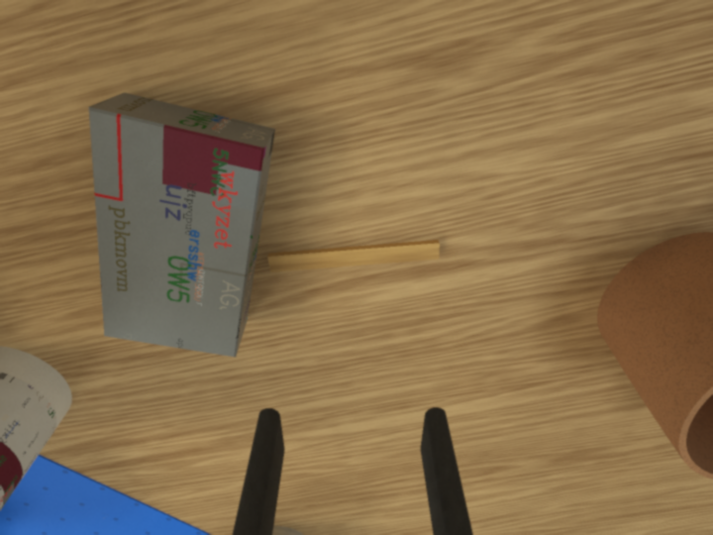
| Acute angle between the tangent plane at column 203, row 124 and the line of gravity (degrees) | 0 |
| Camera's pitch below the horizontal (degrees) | 59 |
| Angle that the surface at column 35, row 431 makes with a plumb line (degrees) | 0 |
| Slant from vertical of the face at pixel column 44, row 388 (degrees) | 1 |
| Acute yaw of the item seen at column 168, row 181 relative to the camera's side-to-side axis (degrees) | 76 |
